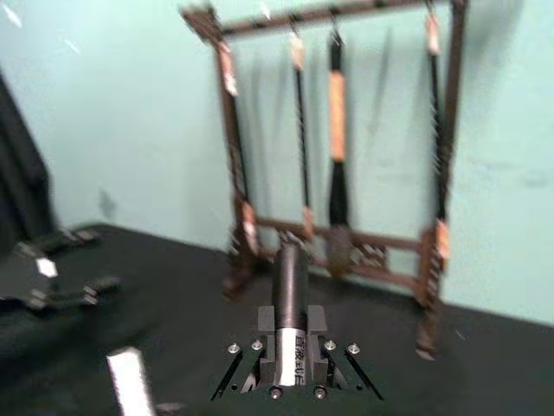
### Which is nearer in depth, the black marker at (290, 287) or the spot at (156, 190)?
The black marker at (290, 287) is in front.

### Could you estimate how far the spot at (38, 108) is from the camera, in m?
The depth is 0.761 m.

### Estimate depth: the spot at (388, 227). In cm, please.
Somewhere near 42.3 cm.

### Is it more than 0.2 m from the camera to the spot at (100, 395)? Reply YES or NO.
YES

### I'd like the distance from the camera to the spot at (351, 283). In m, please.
The depth is 0.471 m.

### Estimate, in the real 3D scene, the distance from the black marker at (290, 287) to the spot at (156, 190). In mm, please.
I'd say 545 mm.

